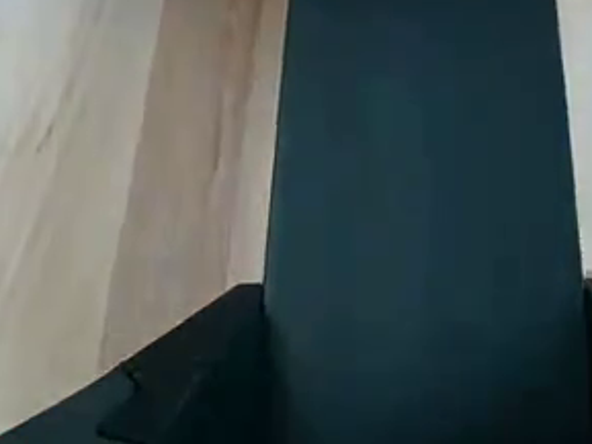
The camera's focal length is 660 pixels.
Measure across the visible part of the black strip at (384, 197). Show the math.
Real size ≈ 4.5 cm
Endpoints: (273, 197), (572, 197)
Apparent size = 572 − 273 = 299 px
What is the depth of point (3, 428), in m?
0.148
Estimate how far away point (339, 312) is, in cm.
9.1
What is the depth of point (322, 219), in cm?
9.8
